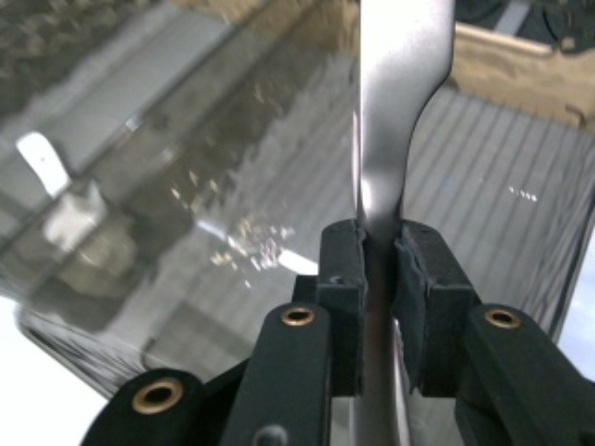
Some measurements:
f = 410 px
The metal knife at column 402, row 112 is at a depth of 0.084 metres.
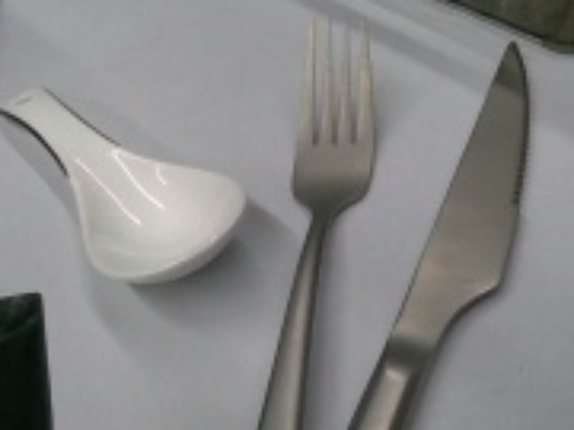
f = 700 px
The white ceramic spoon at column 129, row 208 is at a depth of 0.197 metres.
